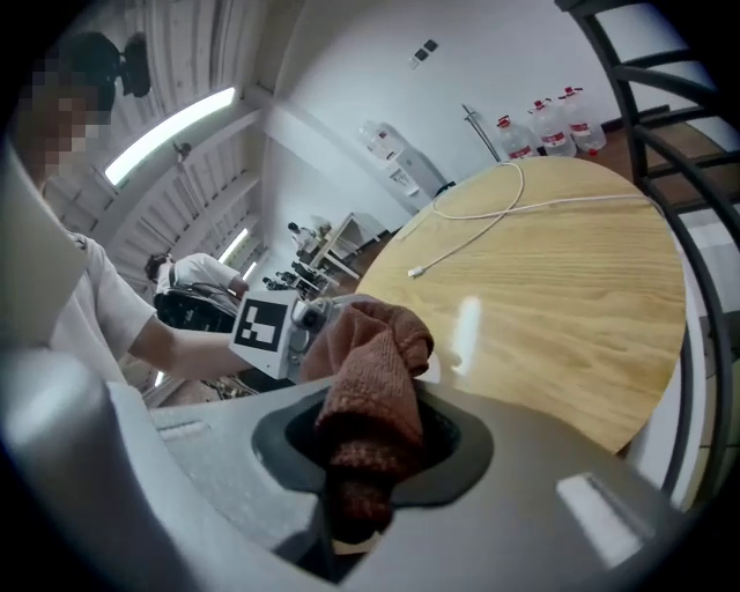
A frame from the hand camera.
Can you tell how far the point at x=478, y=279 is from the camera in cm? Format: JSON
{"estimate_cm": 20.9}

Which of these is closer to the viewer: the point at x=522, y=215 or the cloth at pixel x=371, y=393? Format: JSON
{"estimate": "cloth at pixel x=371, y=393"}

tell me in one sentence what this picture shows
a gripper holds a bunched reddish-brown cloth beside a round wooden table with a white cable on it, in a room with a few people in the background.

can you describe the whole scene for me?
it's a fisheye view of a white-walled room with long ceiling lights, where a brown cloth is held up close next to a light wood round table. someone in a white top is on the left with an arm reaching toward a device with a black and white square marker, and other people and desks are further back. big clear bottles with red caps and a water dispenser stand by the wall, and there's a black metal rack on the right.

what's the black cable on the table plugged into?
the cable on the table is actually white, and its visible connector end is lying loose on the tabletop.

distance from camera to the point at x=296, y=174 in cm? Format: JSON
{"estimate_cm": 227.9}

